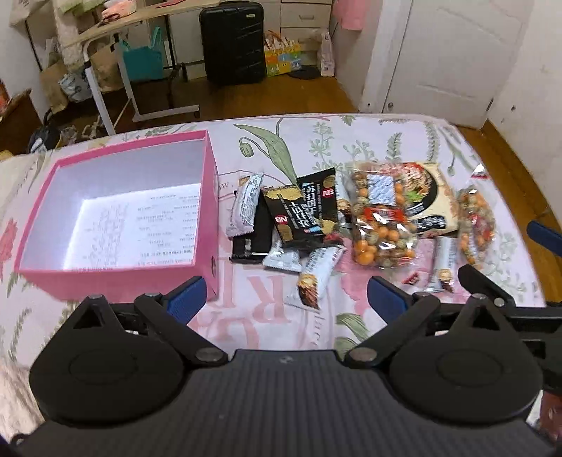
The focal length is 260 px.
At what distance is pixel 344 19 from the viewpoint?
3.524 feet

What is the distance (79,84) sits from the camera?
1056mm

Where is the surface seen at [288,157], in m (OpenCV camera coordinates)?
(0.008, -0.108, 0.462)

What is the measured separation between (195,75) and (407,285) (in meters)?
1.758

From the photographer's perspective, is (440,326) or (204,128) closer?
(440,326)

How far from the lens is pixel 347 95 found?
1.461m

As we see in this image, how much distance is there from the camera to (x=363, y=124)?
0.538 m

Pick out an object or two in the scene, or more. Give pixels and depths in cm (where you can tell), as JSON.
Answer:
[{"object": "bedsheet", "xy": [270, 302], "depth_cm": 31.3}, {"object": "open pink box", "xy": [207, 197]}, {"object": "floral bedspread", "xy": [386, 141], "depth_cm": 50.3}, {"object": "black snack packets", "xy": [312, 206], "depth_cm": 36.5}]

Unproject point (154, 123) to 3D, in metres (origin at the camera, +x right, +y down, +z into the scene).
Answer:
(-0.694, -0.507, 1.222)

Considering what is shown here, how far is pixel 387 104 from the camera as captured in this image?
1.301 metres

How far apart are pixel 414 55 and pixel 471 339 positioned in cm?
144.6

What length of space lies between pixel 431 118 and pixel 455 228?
393mm

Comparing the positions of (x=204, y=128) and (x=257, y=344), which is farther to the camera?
(x=204, y=128)

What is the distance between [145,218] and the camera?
383 mm

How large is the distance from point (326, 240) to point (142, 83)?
4.879ft

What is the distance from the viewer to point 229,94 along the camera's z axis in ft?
4.630

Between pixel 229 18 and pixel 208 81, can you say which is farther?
pixel 208 81

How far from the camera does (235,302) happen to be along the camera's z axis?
313 millimetres
